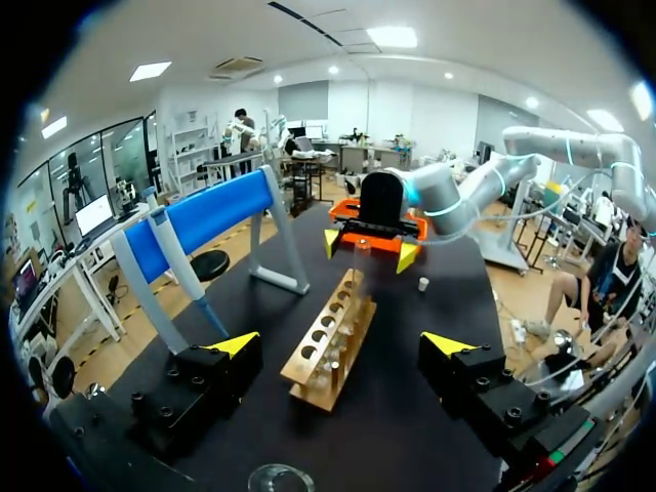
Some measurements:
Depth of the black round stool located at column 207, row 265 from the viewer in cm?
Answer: 118.2 cm
